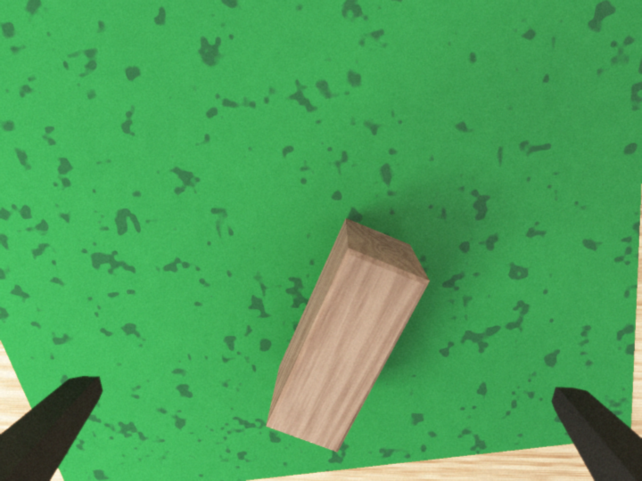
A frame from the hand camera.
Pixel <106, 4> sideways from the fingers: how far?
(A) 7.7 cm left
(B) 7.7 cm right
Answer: A
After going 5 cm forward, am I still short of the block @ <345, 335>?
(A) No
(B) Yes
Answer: A
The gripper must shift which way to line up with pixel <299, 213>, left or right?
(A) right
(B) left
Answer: B
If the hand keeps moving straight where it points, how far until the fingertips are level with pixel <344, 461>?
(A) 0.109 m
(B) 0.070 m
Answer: B
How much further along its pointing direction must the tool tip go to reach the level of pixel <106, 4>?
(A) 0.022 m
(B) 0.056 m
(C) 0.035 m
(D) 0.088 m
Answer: D
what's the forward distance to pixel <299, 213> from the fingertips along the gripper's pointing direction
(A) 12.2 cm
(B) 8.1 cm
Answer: B
